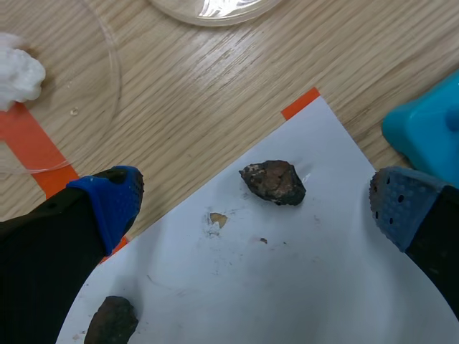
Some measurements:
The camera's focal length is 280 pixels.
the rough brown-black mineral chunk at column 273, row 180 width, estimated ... 0.7in
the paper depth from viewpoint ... 5.2in
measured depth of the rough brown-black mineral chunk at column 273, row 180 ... 4.4in
